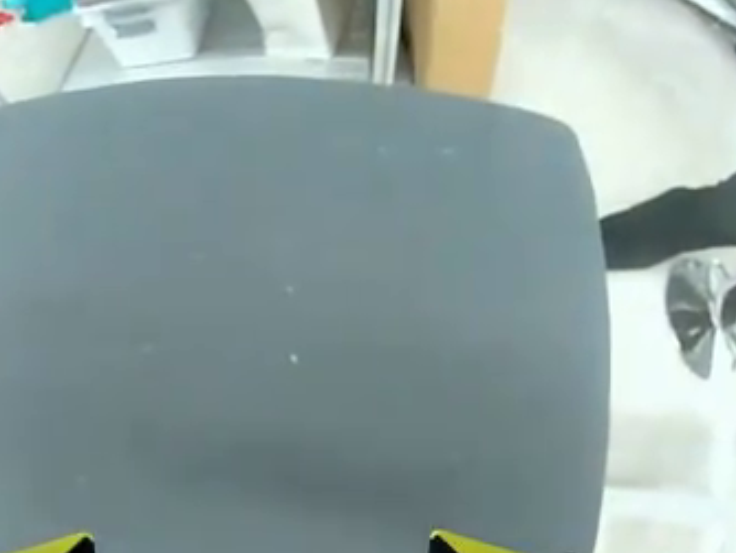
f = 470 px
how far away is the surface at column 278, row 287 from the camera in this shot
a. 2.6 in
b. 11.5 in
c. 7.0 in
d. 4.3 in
b
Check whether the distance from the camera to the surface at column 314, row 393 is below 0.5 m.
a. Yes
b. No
a
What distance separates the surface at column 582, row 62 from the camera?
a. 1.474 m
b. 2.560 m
a
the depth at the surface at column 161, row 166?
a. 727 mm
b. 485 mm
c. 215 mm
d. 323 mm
d
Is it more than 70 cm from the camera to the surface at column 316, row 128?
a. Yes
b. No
b
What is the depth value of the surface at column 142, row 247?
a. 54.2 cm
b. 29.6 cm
b
